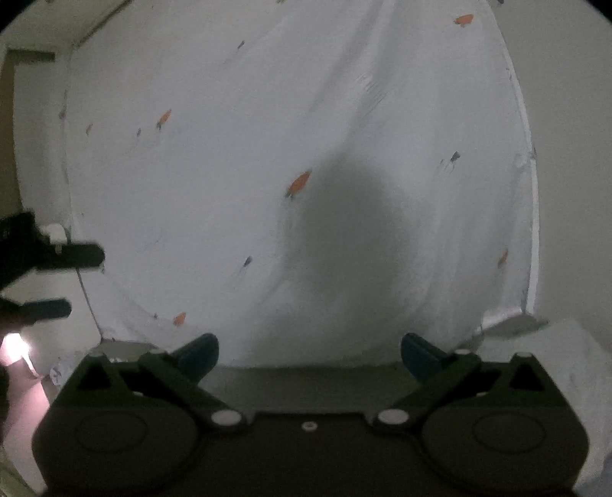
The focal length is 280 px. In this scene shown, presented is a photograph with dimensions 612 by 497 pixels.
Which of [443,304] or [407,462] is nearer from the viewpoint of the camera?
[407,462]

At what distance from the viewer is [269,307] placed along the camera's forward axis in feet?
1.869

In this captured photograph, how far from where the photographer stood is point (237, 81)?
494 millimetres

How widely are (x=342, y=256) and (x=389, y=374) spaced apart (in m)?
0.262

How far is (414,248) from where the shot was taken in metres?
0.491

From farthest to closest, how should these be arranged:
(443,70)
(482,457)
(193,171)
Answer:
(193,171), (443,70), (482,457)

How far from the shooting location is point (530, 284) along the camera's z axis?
1.736 ft

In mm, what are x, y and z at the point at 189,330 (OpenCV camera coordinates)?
(-311, 167, 664)

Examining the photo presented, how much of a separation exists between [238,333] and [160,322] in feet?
0.896

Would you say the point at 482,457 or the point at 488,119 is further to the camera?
the point at 488,119

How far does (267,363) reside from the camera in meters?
0.618

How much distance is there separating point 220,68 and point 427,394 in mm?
680

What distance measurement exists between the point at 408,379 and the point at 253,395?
31.7cm

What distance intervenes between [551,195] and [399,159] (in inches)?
14.10

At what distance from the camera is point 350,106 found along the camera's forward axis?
0.447 meters

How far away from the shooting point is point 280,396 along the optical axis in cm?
52.6

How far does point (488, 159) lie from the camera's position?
43.7cm

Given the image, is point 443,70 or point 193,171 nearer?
point 443,70

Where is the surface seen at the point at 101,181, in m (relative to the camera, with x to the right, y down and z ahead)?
(-0.652, -0.259, 0.674)

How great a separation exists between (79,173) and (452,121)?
109.2cm

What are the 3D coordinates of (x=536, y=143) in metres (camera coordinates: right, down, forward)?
(0.467, -0.253, 0.415)

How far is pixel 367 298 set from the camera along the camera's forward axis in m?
0.526

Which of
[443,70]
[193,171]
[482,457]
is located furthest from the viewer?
[193,171]
